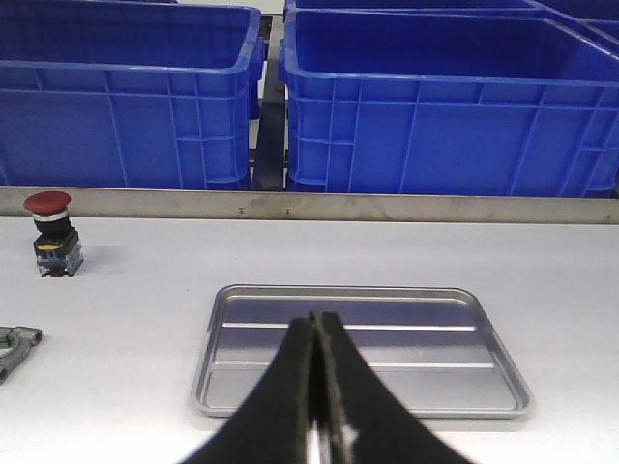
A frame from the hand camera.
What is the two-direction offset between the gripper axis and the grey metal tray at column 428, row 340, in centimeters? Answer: Right by 9.7 centimetres, down by 16.2 centimetres
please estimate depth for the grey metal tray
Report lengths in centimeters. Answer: About 39.8 centimetres
